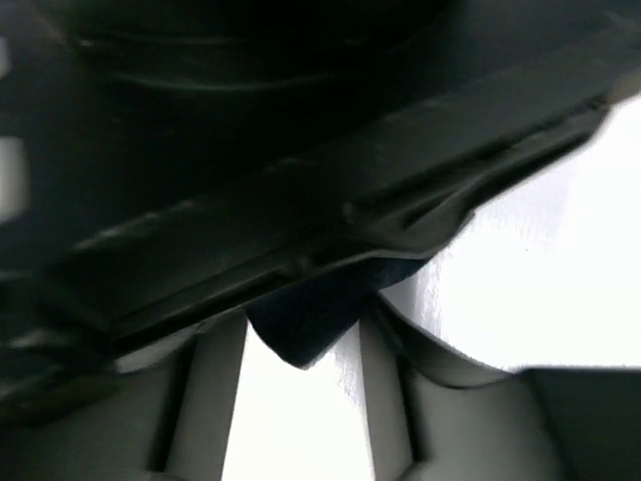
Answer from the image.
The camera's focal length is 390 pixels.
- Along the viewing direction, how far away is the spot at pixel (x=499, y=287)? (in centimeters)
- 15.4 centimeters.
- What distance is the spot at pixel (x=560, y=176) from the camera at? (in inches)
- 5.7 inches.
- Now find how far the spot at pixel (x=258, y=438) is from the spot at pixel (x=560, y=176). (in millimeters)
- 170 millimeters.
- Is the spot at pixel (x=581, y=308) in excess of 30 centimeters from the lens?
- No.
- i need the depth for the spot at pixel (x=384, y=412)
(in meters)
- 0.090 meters.
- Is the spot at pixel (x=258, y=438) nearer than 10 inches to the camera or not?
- Yes.
